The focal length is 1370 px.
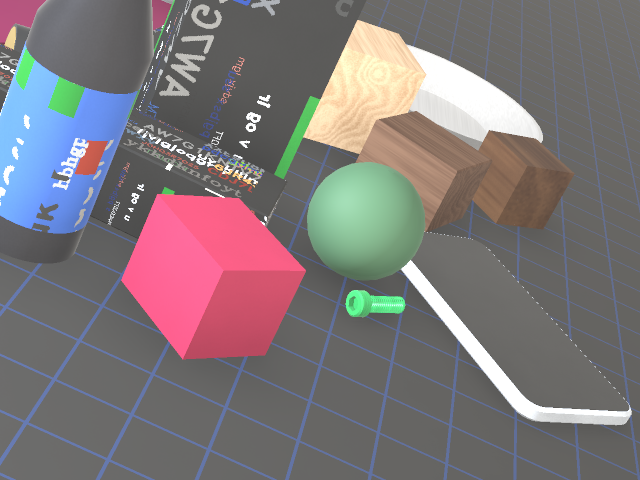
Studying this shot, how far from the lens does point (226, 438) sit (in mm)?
509

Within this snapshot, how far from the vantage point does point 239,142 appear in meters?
0.65

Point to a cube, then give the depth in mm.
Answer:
(520,181), 799 mm

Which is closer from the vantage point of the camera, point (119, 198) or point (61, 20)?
point (61, 20)

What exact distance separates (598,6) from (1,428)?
1157mm

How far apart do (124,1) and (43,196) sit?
0.09m

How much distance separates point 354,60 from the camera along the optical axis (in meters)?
0.78

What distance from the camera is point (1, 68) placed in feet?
2.01

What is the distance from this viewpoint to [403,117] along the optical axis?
30.52 inches

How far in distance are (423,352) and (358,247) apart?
0.186 feet

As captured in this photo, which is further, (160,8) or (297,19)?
(160,8)

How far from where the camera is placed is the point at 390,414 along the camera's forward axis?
1.880ft

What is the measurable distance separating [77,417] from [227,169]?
173 mm

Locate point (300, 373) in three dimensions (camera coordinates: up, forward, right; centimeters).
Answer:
(-5.5, 57.1, -0.8)

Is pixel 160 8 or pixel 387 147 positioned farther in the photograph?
pixel 160 8

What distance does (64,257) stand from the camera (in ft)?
1.86

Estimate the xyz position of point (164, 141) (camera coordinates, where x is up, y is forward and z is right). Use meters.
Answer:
(0.044, 0.618, -0.070)

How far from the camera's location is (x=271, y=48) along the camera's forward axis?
0.63 metres
